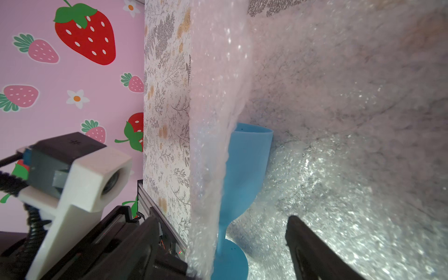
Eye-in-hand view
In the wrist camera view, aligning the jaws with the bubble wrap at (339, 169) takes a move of 4 inches right and 0 inches up.
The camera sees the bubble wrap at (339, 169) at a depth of 5 inches.
